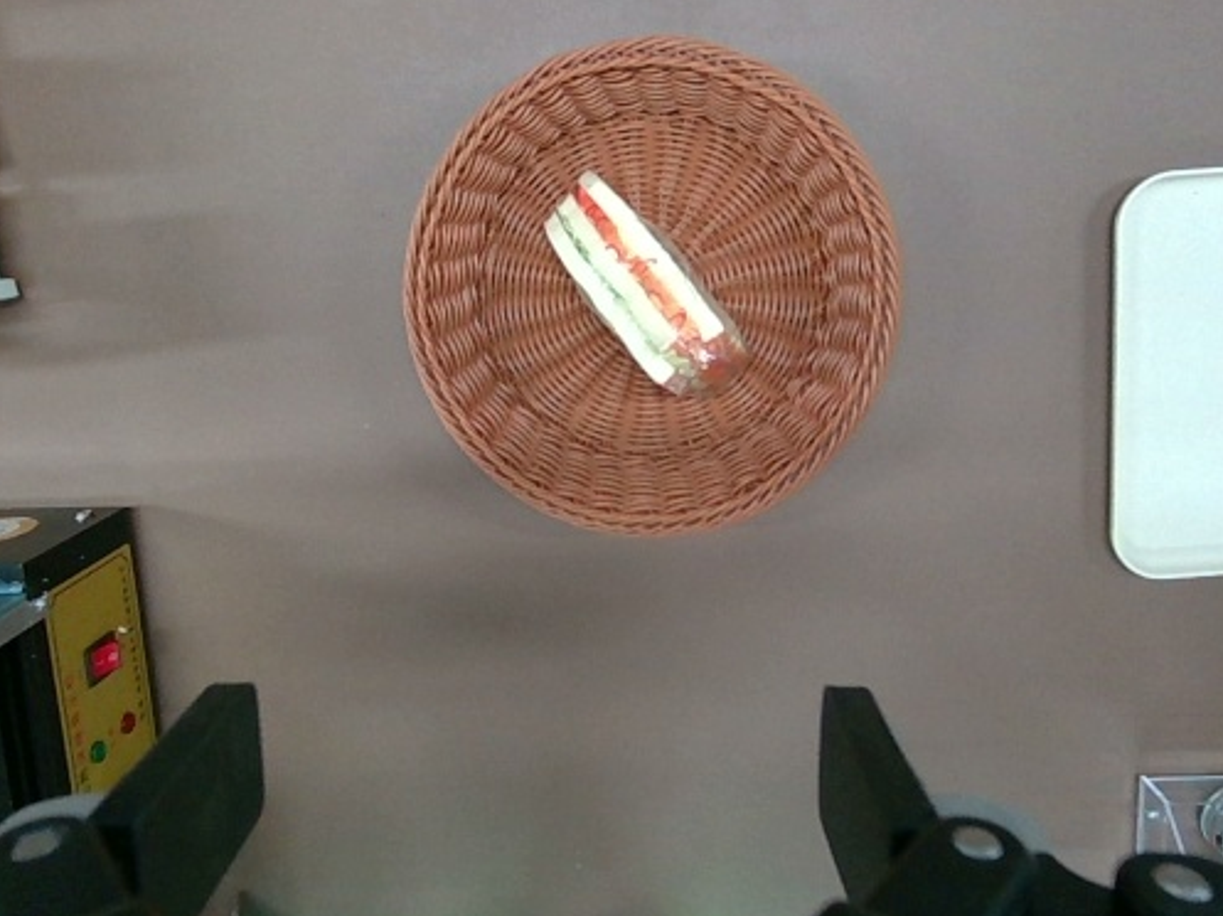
**Question:** Let me check the distance from the black machine at (75, 653) to the basket at (490, 382).
**Answer:** 30.5 cm

**Question:** In the real world, how wide is the basket?
**Answer:** 29.1 cm

